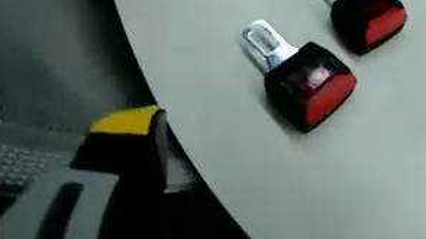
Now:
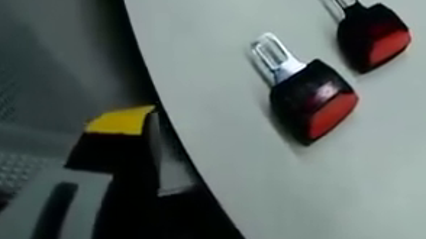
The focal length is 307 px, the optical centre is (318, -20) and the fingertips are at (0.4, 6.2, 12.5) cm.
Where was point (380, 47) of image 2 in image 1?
[375, 26]
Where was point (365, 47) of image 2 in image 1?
[361, 27]
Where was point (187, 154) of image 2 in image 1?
[181, 147]
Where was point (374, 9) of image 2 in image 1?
out of view
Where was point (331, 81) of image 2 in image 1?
[326, 64]
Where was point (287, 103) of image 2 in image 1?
[282, 89]
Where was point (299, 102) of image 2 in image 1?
[294, 87]
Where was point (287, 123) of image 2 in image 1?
[284, 110]
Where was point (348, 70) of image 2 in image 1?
[344, 51]
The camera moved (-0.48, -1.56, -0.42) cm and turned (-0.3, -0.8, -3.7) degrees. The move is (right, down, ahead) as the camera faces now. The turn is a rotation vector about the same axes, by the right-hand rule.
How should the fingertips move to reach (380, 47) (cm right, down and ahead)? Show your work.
Match in image 1: (375, 26)
Lens distortion: small
Without the rotation = (375, 26) rotated by (0.3, 0.8, 3.7) degrees = (376, 28)
Parallax in y = 28 - 47 = -19 px
Pixels from centre = 28 - (-20) = 48 px
Depth = (focal length · move down - pixels from centre · move ahead) / parallax = (307 · (-1.56) - 48 · (-0.42)) / (-19) = (-478.92 - (-20.16)) / (-19) = -458.76 / (-19) = 24.1 cm
Right of the camera ≈ 5.0 cm
Down from the camera ≈ 5.4 cm
Offset = (right, down, depth) - fingertips = (5.0, 5.4, 24.1) - (0.4, 6.2, 12.5) = (4.6, -0.8, 11.6) cm
Between the fingers? no
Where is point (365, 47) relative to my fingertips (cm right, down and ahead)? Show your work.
Match in image 1: (361, 27)
Lens distortion: small
Without the rotation = (361, 27) rotated by (0.3, 0.8, 3.7) degrees = (362, 28)
Parallax in y = 28 - 47 = -19 px
Pixels from centre = 28 - (-20) = 48 px
Depth = (focal length · move down - pixels from centre · move ahead) / parallax = (307 · (-1.56) - 48 · (-0.42)) / (-19) = (-478.92 - (-20.16)) / (-19) = -458.76 / (-19) = 24.1 cm
Right of the camera ≈ 3.8 cm
Down from the camera ≈ 5.4 cm
Offset = (right, down, depth) - fingertips = (3.8, 5.4, 24.1) - (0.4, 6.2, 12.5) = (3.4, -0.8, 11.6) cm
Between the fingers? no
